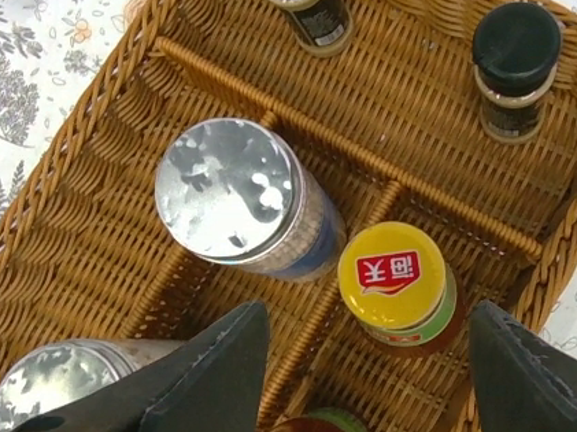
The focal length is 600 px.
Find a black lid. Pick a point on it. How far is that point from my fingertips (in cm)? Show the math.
Where the fingertips would meet: at (365, 311), depth ≈ 14.9 cm
Black lid: at (518, 32), depth ≈ 27.4 cm
Forward = object depth - fingertip depth = 27.4 - 14.9 = 12.5 cm
Right of the fingertips ≈ 7.0 cm
Down from the fingertips ≈ -11.4 cm
Total distance = √(forward² + right² + down²) = √(12.5² + 7.0² + (-11.4)²) = 18.3 cm
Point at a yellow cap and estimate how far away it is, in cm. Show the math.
Position in the image: (394, 269)
Opposite edges: (353, 314), (429, 238)
Apparent span = √((429 - 353)² + (314 - 238)²) = 107 px
True span ≈ 3.2 cm
Distance = focal length · true span / apparent span = 600 · 3.2 / 107 = 17.9 cm
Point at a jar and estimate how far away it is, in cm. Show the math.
Position in the image: (248, 214)
Opposite edges: (222, 264), (283, 141)
Apparent span = √((283 - 222)² + (264 - 141)²) = 137 px
True span ≈ 5.3 cm
Distance = focal length · true span / apparent span = 600 · 5.3 / 137 = 23.2 cm
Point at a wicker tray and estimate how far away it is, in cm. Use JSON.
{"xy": [82, 272], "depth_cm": 39.2}
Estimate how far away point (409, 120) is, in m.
0.386
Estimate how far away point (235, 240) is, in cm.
23.0
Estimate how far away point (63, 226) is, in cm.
37.4
